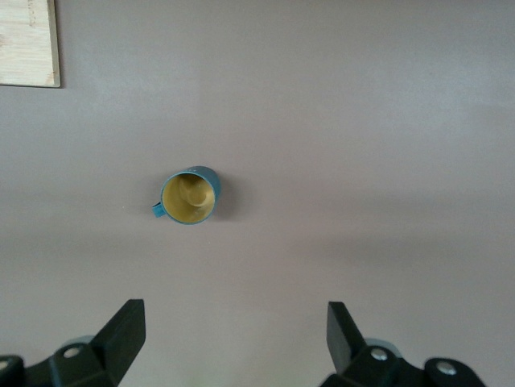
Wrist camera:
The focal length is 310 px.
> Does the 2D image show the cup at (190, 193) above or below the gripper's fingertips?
The cup at (190, 193) appears above the gripper's fingertips in the 2D image.
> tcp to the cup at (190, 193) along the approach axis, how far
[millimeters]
401 mm more.
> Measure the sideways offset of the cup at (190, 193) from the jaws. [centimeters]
My estimate is 11.0 cm left.
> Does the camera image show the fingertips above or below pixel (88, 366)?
The fingertips appear above pixel (88, 366) in the camera image.
